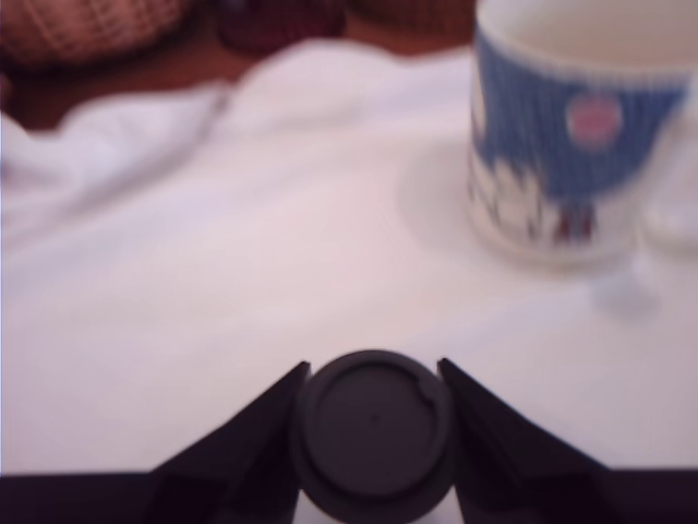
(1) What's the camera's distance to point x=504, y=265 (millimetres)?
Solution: 206
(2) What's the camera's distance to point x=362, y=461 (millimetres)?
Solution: 90
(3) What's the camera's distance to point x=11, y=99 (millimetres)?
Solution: 328
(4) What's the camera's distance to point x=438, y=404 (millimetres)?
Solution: 96
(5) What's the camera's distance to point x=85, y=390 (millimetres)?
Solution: 178
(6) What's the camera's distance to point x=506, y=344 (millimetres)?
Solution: 182
